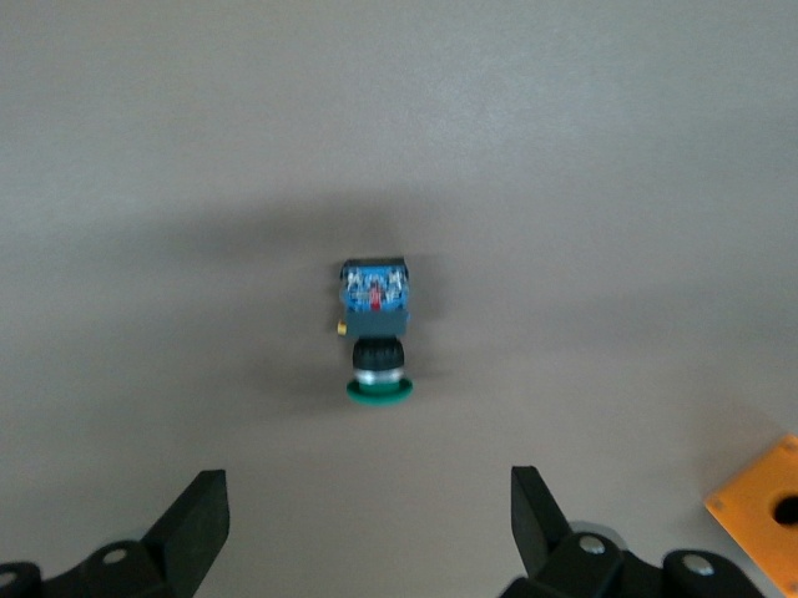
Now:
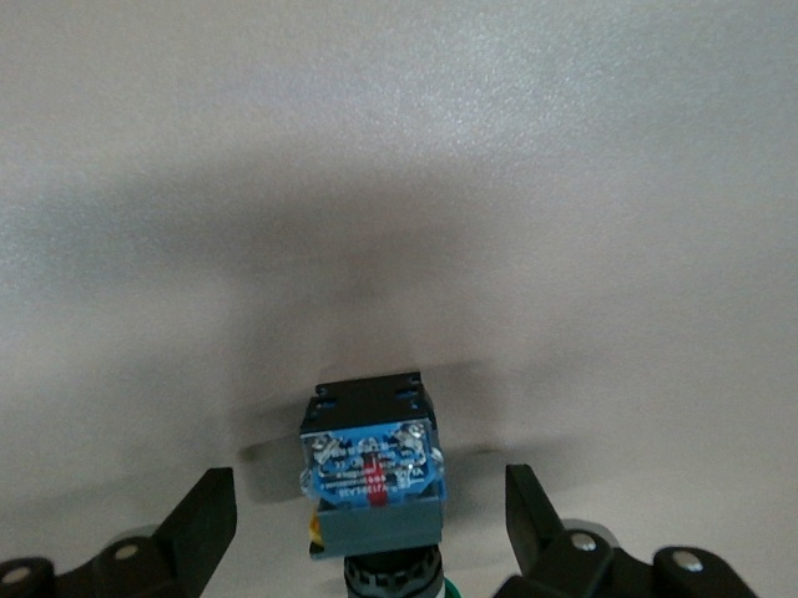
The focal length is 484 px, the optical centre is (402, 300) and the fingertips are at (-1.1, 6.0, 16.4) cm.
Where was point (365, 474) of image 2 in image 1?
[371, 293]
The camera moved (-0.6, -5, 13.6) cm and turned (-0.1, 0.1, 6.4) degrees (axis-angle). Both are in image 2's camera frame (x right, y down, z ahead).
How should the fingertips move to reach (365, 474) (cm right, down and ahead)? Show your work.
Same point in image 1: (371, 293)
Lens distortion: small
Corrected for the turn = (371, 293) rotated by (0.1, -0.1, -6.4) degrees = (370, 296)
Shift in y = 296 - 474 = -178 px
Pixels from centre = 296 - 300 = -4 px
Depth = (focal length * move down - pixels from centre * move ahead) / shift = (484 * (-5) - (-4) * 13.6) / (-178) = (-2420 - (-54.4)) / (-178) = -2365.6 / (-178) = 13.3 cm
Right of the camera = (x - centre x) * depth / focal length = (365 - 402) * 13.3 / 484 = -1.0 cm
Down from the camera = (y - centre y) * depth / focal length = (474 - 300) * 13.3 / 484 = 4.8 cm
Offset = (right, down, depth) - fingertips = (-1.0, 4.8, 13.3) - (-1.1, 6.0, 16.4) = (0.1, -1.2, -3.1) cm
Would closing now pinch that exact spot? maybe
